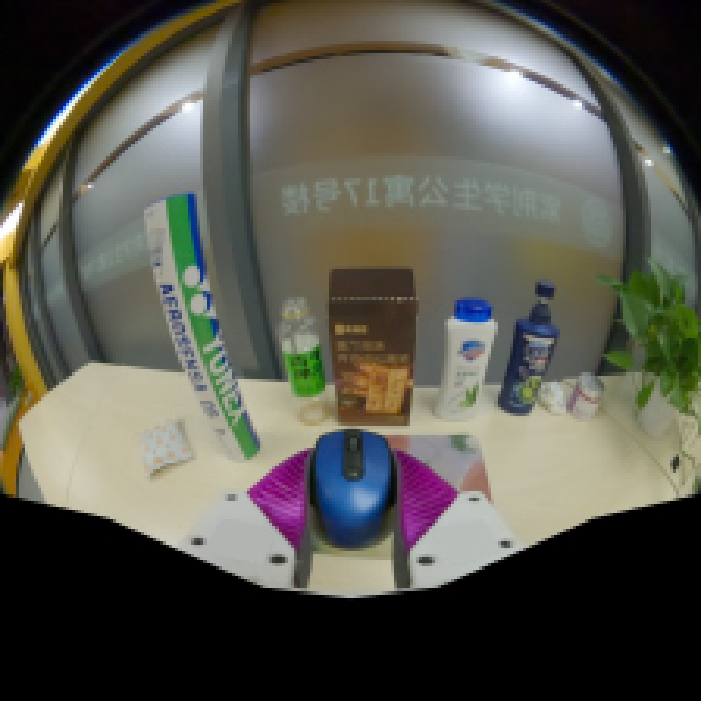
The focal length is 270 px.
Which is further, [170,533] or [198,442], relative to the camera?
[198,442]

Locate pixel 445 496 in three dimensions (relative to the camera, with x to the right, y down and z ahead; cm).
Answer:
(3.9, 6.0, 9.6)

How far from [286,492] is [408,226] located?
0.502m

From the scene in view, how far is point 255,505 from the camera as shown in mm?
88

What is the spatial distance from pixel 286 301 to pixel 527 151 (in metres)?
0.560

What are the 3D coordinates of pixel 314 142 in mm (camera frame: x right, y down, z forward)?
(-70, -400, 412)

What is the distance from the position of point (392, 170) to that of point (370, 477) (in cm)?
50.6

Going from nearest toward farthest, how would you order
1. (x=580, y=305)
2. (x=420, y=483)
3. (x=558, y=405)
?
(x=420, y=483), (x=558, y=405), (x=580, y=305)

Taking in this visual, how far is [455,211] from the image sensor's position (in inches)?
17.65

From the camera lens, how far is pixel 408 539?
0.073 metres

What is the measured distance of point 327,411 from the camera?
0.471 meters

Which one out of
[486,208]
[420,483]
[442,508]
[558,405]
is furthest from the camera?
[486,208]

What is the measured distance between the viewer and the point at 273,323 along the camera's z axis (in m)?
0.633

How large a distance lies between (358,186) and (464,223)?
0.710ft

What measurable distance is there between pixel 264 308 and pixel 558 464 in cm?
67.3

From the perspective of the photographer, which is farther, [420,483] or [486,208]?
[486,208]

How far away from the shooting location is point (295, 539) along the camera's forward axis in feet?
0.233

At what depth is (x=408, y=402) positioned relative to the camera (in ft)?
1.354

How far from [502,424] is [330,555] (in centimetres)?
34.8

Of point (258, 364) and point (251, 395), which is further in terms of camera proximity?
point (258, 364)

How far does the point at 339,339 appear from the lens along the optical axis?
0.372 metres

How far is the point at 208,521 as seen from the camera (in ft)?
0.238

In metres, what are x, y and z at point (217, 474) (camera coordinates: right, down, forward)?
(-0.212, 0.198, 0.364)
